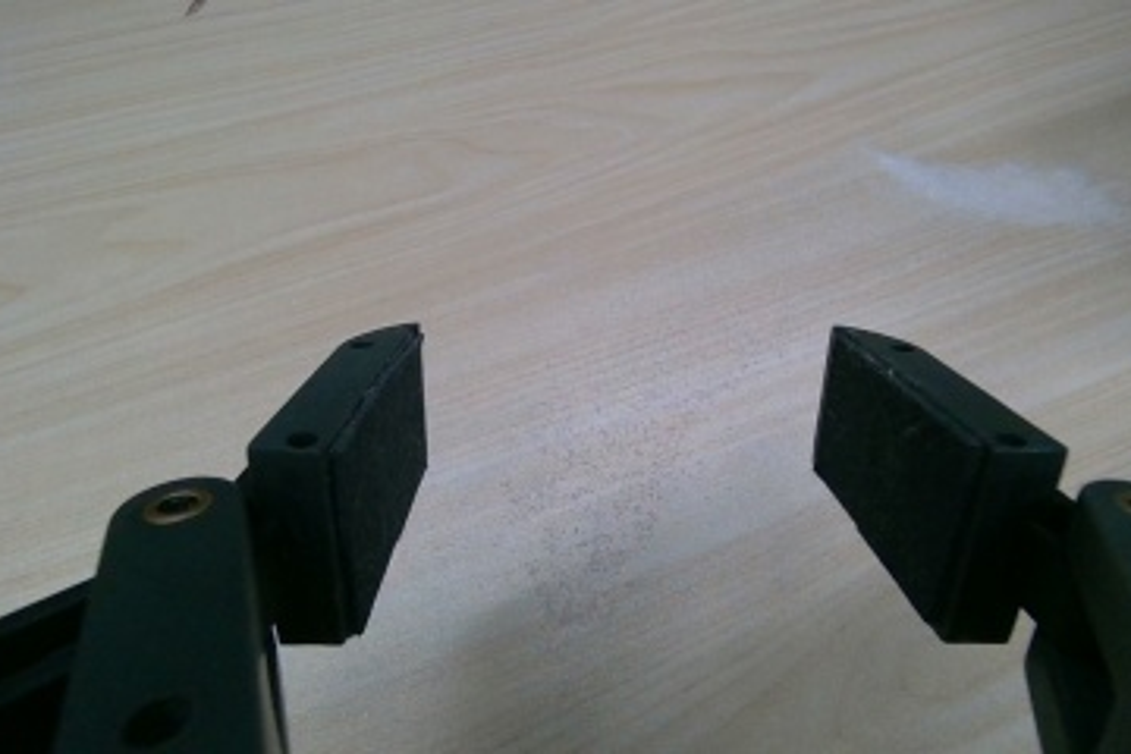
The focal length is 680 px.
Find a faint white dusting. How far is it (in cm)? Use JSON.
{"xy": [1038, 196], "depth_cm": 19.0}
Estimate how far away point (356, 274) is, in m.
0.178
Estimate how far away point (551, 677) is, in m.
0.118
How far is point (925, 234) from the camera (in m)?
0.182
